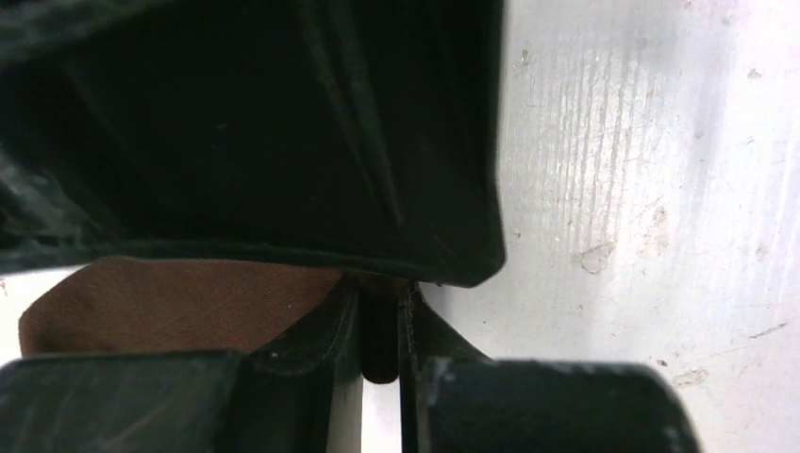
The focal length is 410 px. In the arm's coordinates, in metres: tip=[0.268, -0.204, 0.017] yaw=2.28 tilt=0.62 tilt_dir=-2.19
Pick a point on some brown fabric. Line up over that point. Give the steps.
Brown fabric: pixel (131, 306)
Where the gripper would land: (389, 268)
Offset right in the picture ≈ -0.121 m
Offset up in the picture ≈ -0.028 m
Picture right, in the arm's axes = (cos(yaw), sin(yaw)) = (cos(2.28), sin(2.28)) = (-0.651, 0.759)
Picture up, in the arm's axes = (-sin(yaw), cos(yaw)) = (-0.759, -0.651)
Move = offset right × picture right + offset up × picture up = -0.121 × (-0.651, 0.759) + (-0.028) × (-0.759, -0.651) = (0.100, -0.074) m
Goal = tip + move = (0.268, -0.204) + (0.100, -0.074) = (0.368, -0.278) m
Distance to move = √(0.100² + (-0.074)²) = 0.124 m
Already lined up (within 0.02 m)? 0.124 ≥ 0.02, so no
